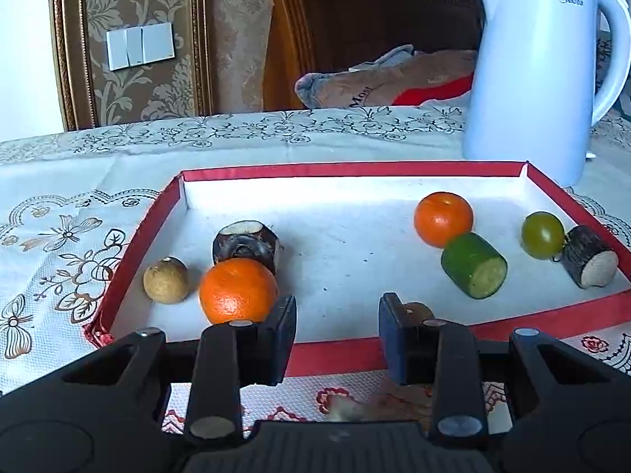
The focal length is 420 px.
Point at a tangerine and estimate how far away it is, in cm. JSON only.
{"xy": [239, 288], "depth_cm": 20.9}
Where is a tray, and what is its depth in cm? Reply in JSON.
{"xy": [342, 220], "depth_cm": 33.5}
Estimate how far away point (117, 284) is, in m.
0.21
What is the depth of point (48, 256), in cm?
27.4
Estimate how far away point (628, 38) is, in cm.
38.4
